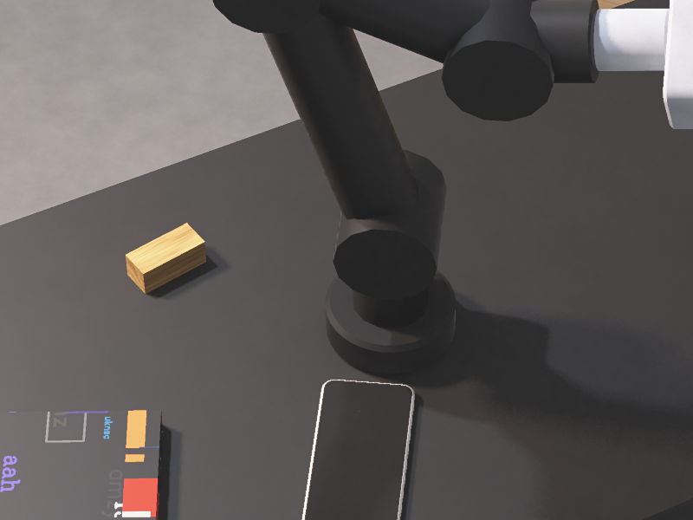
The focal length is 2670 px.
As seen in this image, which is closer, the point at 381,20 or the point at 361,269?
the point at 381,20

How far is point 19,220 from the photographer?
7.551 ft

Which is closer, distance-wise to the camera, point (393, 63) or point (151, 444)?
point (151, 444)

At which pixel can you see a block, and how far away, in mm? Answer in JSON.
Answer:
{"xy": [165, 258], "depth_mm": 2235}

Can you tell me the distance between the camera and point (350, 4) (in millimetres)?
1921

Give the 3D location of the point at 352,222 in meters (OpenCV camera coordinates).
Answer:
(0.005, -0.029, 2.080)

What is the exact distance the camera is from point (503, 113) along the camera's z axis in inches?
77.92

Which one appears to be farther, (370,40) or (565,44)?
(370,40)

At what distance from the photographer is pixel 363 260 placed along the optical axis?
2090mm

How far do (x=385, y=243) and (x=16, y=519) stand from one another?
356 millimetres

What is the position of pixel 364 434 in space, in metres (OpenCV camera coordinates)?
(0.014, 0.139, 2.126)

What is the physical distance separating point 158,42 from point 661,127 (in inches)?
59.90

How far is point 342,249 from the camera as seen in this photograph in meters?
2.084

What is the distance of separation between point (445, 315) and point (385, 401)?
0.291 ft

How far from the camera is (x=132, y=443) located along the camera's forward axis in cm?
210.8

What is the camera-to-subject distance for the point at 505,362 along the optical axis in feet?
7.172

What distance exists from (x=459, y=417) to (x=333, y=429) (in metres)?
0.103

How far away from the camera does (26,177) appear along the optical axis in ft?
11.802
